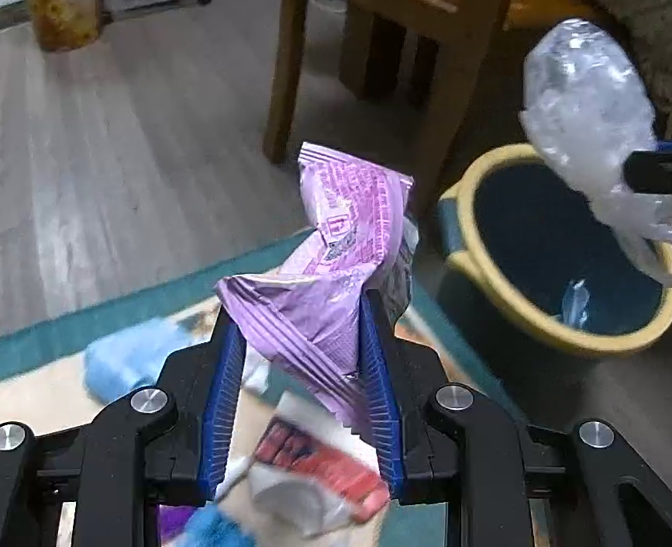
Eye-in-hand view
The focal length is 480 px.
For this image, determine the depth of the surface at (x=627, y=139). Round it.
Answer: Its depth is about 18 centimeters.
distance from camera to the surface at (x=192, y=34)? Round it.
Answer: Depth: 109 centimeters.
what's the gap in depth from the surface at (x=589, y=70) to the surface at (x=598, y=265)
Round it.
Answer: My estimate is 36 centimeters.
